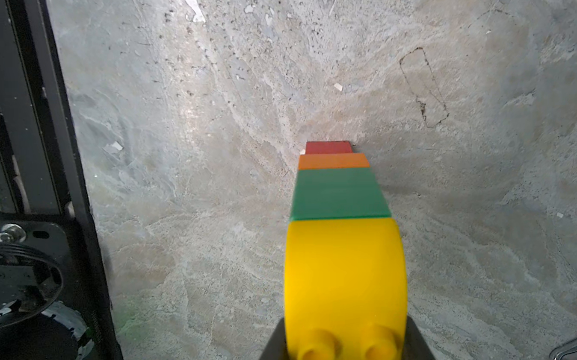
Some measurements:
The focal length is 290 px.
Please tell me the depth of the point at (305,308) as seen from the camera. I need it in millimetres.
76 mm
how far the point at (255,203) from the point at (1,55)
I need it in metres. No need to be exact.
0.18 m
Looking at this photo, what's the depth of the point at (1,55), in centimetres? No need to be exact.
22 cm
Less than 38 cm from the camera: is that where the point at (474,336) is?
yes
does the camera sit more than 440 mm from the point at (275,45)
no
